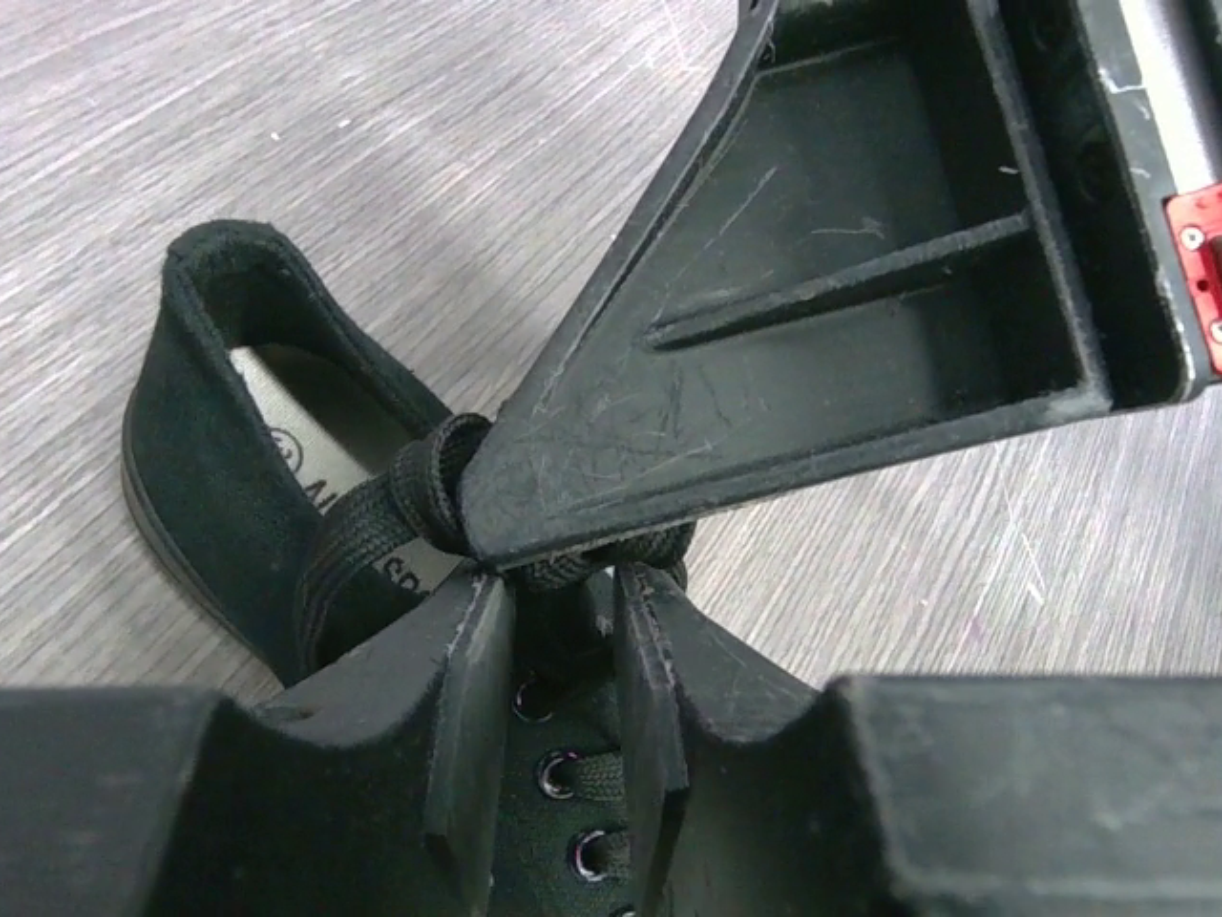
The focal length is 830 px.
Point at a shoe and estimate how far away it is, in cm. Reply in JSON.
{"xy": [319, 421], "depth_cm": 18.7}
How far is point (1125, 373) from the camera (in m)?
0.09
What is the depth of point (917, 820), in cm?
3.2
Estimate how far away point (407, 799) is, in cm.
6.6
